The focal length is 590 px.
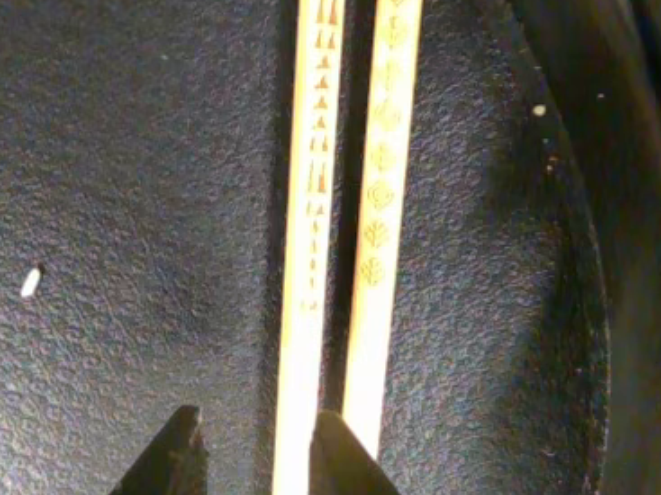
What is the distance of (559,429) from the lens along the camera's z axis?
131mm

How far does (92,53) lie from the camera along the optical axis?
0.10m

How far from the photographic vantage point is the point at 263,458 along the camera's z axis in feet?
0.41

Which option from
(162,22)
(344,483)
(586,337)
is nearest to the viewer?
(344,483)

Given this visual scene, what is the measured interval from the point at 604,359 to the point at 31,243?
11.8 cm

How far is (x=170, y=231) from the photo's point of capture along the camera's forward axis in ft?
0.37

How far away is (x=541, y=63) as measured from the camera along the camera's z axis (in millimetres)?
112

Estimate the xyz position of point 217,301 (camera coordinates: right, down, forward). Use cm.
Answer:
(-2.3, 1.1, 11.8)

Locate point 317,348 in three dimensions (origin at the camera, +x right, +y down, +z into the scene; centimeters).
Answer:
(-0.3, 2.0, 12.0)

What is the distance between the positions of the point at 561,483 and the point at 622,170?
0.222 ft

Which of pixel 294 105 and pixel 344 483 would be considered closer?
pixel 344 483

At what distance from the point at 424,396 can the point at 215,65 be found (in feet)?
0.26

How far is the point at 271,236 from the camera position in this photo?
116mm

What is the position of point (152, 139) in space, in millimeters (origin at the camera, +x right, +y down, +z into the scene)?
(-35, -21, 109)

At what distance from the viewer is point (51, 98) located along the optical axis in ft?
0.35

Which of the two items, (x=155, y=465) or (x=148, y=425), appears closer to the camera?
(x=155, y=465)

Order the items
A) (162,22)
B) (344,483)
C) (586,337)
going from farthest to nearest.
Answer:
(586,337), (162,22), (344,483)

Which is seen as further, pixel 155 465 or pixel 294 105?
pixel 294 105

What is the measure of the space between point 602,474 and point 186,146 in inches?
4.33

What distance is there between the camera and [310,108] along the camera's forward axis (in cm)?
10.9

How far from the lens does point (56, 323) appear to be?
0.12 metres

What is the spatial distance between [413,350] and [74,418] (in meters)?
0.07

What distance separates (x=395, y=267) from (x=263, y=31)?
5.2 centimetres
